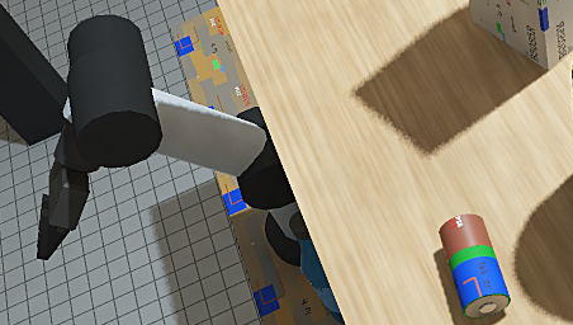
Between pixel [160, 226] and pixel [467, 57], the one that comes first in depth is pixel [467, 57].
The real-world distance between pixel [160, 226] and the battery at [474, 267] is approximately 2.012 metres.
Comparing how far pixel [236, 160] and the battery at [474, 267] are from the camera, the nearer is the battery at [474, 267].
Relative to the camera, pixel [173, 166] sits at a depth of 2.513 metres.
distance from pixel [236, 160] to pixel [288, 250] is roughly 0.221 metres
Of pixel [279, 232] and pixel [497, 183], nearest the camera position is pixel [497, 183].
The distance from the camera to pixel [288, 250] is 1.232 metres.
